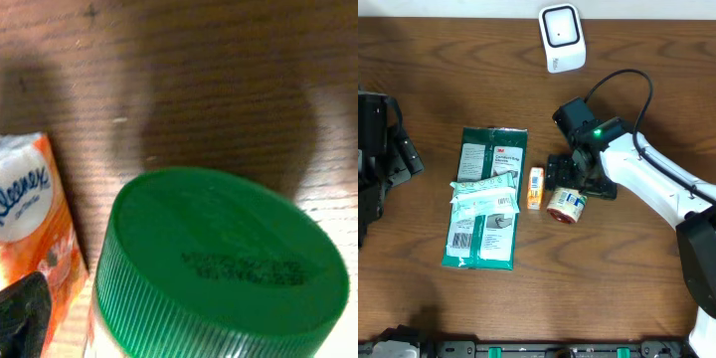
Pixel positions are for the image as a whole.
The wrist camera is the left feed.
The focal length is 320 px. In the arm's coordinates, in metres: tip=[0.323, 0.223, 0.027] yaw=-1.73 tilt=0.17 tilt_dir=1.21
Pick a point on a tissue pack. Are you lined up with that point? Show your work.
Tissue pack: pixel (21, 215)
Spot straight below the gripper: (212, 227)
Error right in the picture ≈ -0.059 m
Error up in the picture ≈ 0.018 m
Picture right, in the arm's axes = (cos(yaw), sin(yaw)) = (cos(-1.73), sin(-1.73)) = (-0.159, -0.987)
Picture up, in the arm's axes = (-sin(yaw), cos(yaw)) = (0.987, -0.159)
Move = error right × picture right + error up × picture up = -0.059 × (-0.159, -0.987) + 0.018 × (0.987, -0.159) = (0.027, 0.055) m
Goal = tip + move = (0.323, 0.223) + (0.027, 0.055) = (0.350, 0.278) m
Distance to move = √(0.027² + 0.055²) = 0.061 m
Lined up (within 0.02 m)? 0.061 ≥ 0.02, so no
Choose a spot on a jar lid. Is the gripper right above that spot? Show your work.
Jar lid: pixel (220, 264)
Spot straight below the gripper: (212, 227)
Error right in the picture ≈ 0.007 m
Error up in the picture ≈ 0.020 m (as if seen from straight overhead; perspective puts the point's pixel below the landing spot)
Picture right, in the arm's axes = (cos(yaw), sin(yaw)) = (cos(-1.73), sin(-1.73)) = (-0.159, -0.987)
Picture up, in the arm's axes = (-sin(yaw), cos(yaw)) = (0.987, -0.159)
Move = error right × picture right + error up × picture up = 0.007 × (-0.159, -0.987) + 0.020 × (0.987, -0.159) = (0.019, -0.010) m
Goal = tip + move = (0.323, 0.223) + (0.019, -0.010) = (0.342, 0.213) m
Distance to move = √(0.019² + (-0.010)²) = 0.021 m
Lined up (within 0.02 m)? 0.021 ≥ 0.02, so no
